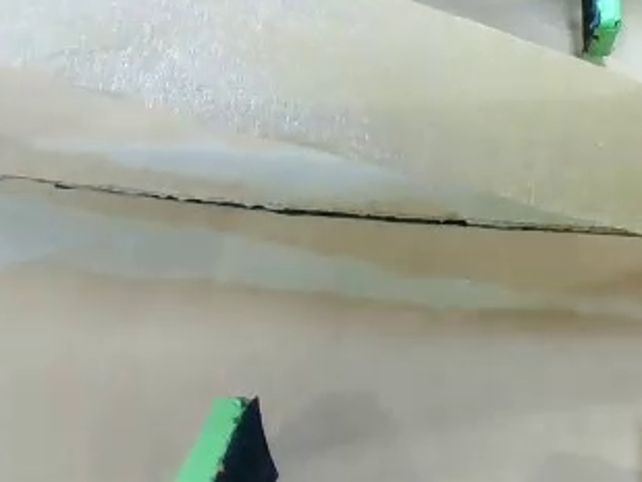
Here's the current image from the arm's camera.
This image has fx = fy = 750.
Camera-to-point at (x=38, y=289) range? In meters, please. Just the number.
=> 0.193
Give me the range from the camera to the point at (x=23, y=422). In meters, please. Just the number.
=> 0.169
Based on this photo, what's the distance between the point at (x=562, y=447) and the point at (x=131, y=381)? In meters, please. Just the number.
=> 0.101
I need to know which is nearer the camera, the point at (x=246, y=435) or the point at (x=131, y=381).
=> point at (x=246, y=435)
